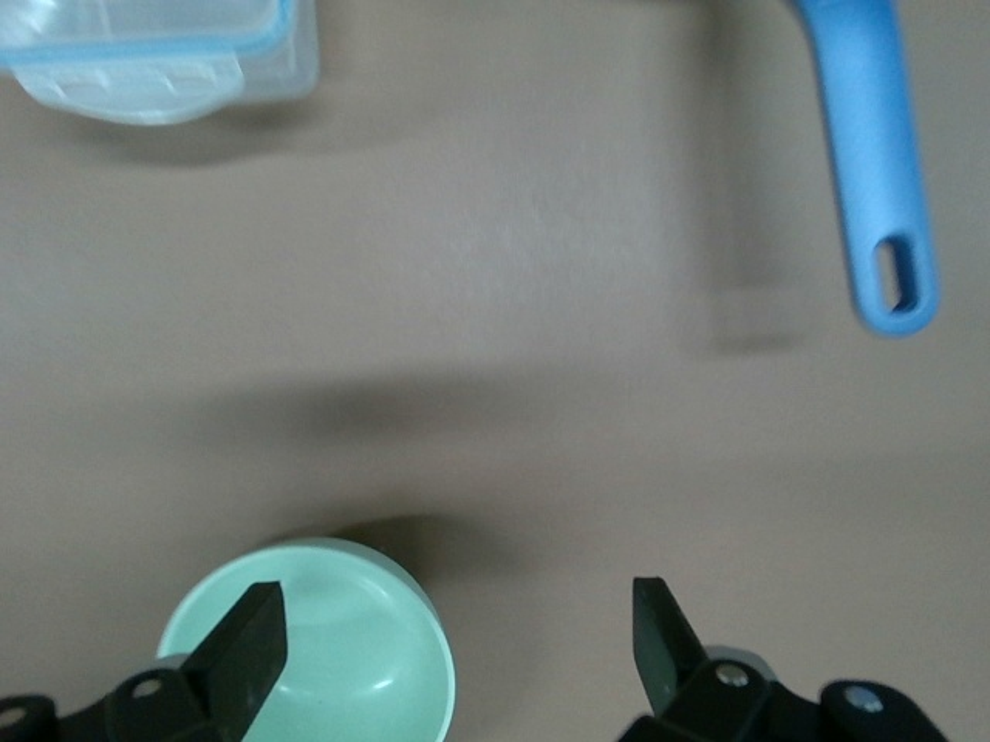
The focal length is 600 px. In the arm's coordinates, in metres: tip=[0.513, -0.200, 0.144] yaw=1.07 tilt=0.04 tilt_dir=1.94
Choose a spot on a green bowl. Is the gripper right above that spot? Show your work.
Green bowl: at (368, 668)
Spot straight below the gripper: (468, 466)
Offset right in the picture ≈ -0.053 m
Offset up in the picture ≈ -0.104 m
Picture right, in the arm's axes = (cos(yaw), sin(yaw)) = (cos(1.07), sin(1.07)) = (0.480, 0.877)
Picture up, in the arm's axes = (-sin(yaw), cos(yaw)) = (-0.877, 0.480)
Move = offset right · picture right + offset up · picture up = -0.053 · (0.480, 0.877) + (-0.104) · (-0.877, 0.480) = (0.066, -0.096) m
New position = tip + move = (0.513, -0.200) + (0.066, -0.096) = (0.579, -0.296) m
Length of the move = √(0.066² + (-0.096)²) = 0.116 m
Lined up (within 0.02 m)? 0.116 ≥ 0.02, so no
